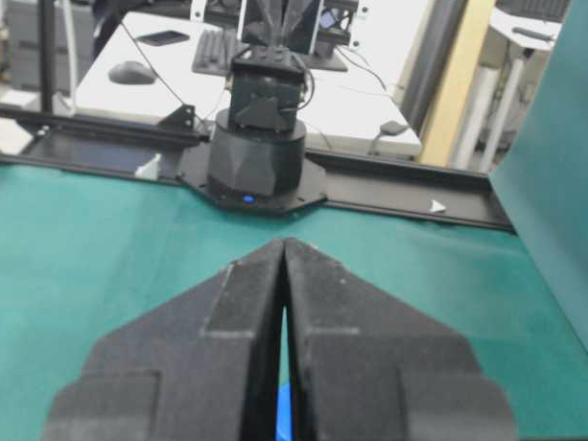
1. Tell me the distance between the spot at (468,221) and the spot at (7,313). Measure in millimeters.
Straight line: 550mm.
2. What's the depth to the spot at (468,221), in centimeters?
That's 80.0cm.
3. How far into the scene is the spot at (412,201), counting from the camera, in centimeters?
About 82.2cm.
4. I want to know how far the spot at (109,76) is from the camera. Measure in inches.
44.3in, roughly.
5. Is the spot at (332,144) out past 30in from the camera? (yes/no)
Yes.
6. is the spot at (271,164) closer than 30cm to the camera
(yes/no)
No.
